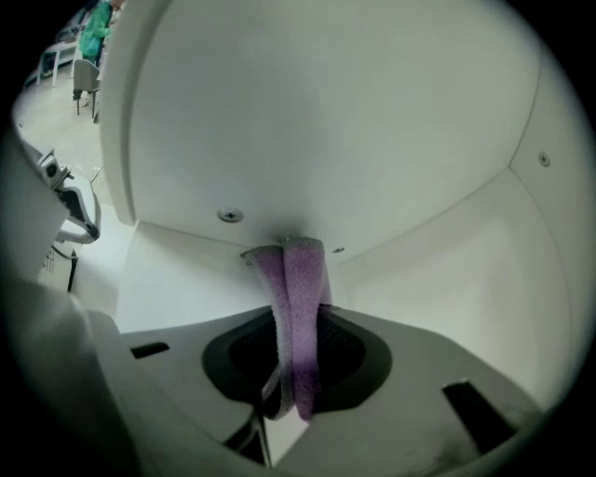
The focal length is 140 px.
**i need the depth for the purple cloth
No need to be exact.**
about 86mm

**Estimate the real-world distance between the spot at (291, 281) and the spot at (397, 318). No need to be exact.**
about 165mm

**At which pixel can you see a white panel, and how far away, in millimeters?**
(372, 139), 56mm

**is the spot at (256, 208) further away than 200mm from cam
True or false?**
false

